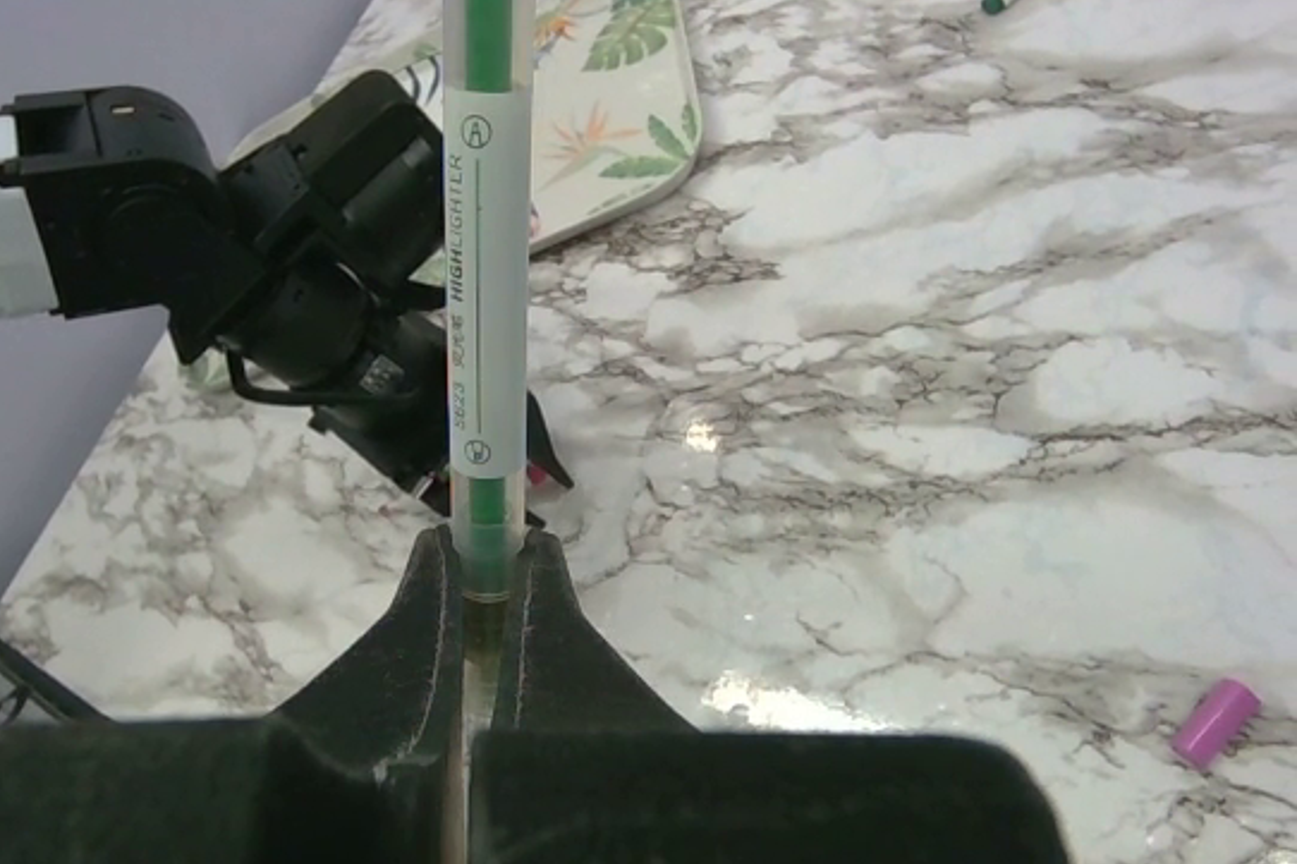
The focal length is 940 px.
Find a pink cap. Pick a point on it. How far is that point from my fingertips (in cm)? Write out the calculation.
Where the fingertips would meet: pixel (499, 558), depth ≈ 14.9 cm
Pink cap: pixel (1231, 704), depth ≈ 31.4 cm
Forward = object depth - fingertip depth = 31.4 - 14.9 = 16.5 cm
Right of the fingertips ≈ 24.1 cm
Down from the fingertips ≈ 7.2 cm
Straight-line distance = √(forward² + right² + down²) = √(16.5² + 24.1² + 7.2²) = 30.1 cm
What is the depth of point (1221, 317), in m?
0.383
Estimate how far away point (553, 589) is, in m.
0.118
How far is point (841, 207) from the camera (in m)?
0.511
